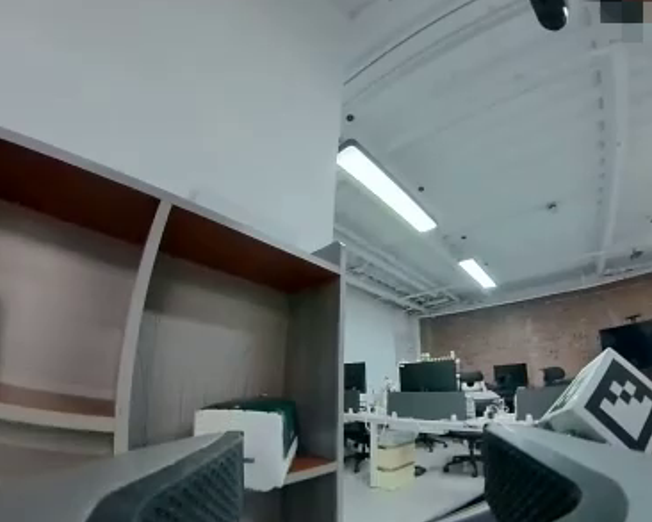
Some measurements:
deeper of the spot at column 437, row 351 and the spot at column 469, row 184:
The spot at column 437, row 351
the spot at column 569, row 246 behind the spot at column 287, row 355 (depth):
8 feet
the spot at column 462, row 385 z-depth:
10 feet
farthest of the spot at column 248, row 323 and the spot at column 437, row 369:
The spot at column 437, row 369
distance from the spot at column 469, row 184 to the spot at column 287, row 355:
8 feet
